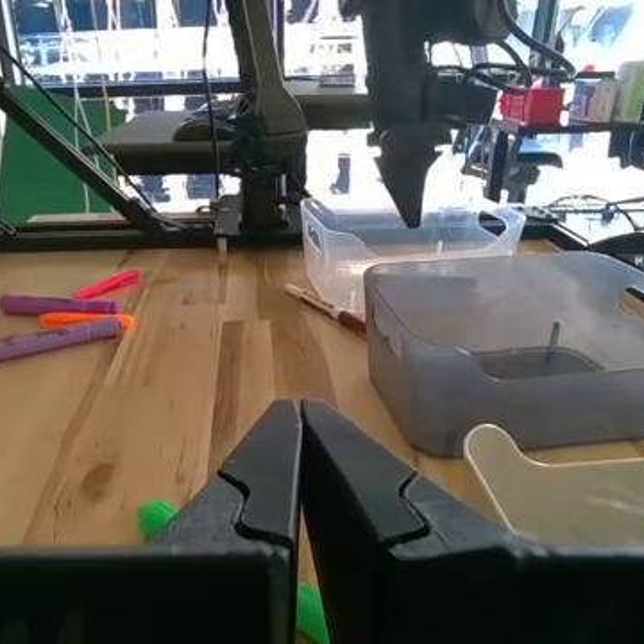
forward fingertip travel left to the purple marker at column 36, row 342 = 0.36 metres
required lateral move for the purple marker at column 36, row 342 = Left
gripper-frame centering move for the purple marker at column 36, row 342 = 0.19 metres left, then 0.13 metres down
